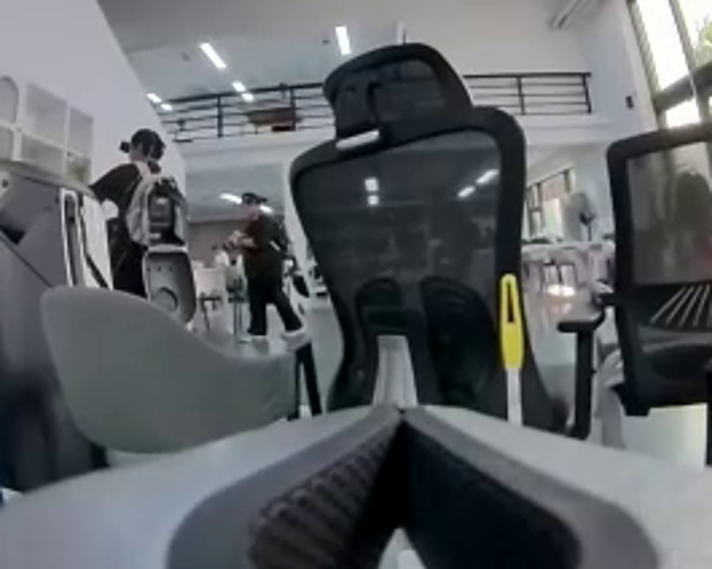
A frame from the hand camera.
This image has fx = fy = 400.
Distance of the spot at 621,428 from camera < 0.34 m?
nope
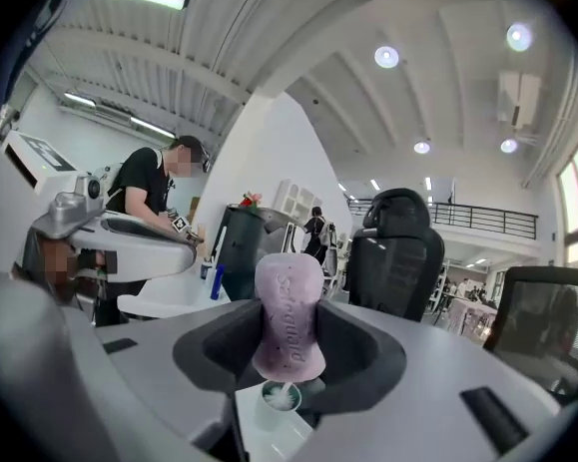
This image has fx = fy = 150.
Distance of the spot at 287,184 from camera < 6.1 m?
yep
